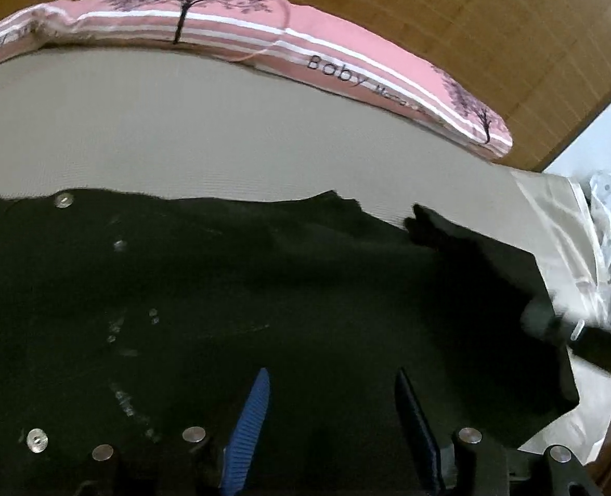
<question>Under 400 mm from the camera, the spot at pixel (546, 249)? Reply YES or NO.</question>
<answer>NO</answer>
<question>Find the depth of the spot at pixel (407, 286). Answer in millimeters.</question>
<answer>About 227 mm</answer>
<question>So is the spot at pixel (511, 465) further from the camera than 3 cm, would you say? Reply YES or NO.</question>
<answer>YES</answer>
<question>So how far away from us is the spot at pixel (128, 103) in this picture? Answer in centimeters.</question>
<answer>About 27.1 cm</answer>
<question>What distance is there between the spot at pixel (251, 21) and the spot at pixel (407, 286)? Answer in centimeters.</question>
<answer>About 39.6 cm</answer>
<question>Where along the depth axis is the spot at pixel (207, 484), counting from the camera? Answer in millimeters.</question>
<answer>About 57 mm</answer>
